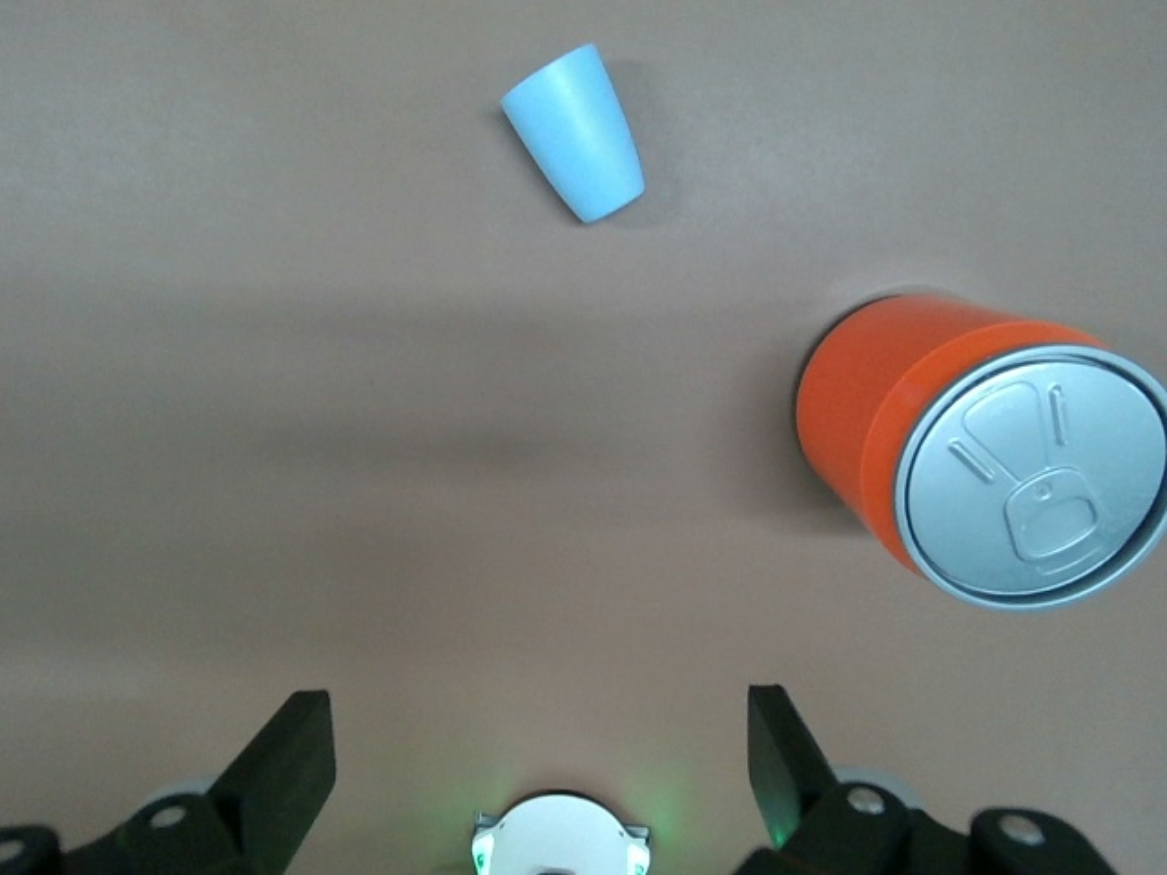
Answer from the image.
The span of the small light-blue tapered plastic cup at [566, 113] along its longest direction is 4.2 inches.
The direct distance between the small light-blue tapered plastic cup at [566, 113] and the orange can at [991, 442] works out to 13.4 inches.
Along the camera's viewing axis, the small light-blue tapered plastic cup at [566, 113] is 18.9 inches out.
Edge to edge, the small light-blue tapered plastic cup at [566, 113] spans 2.7 inches.
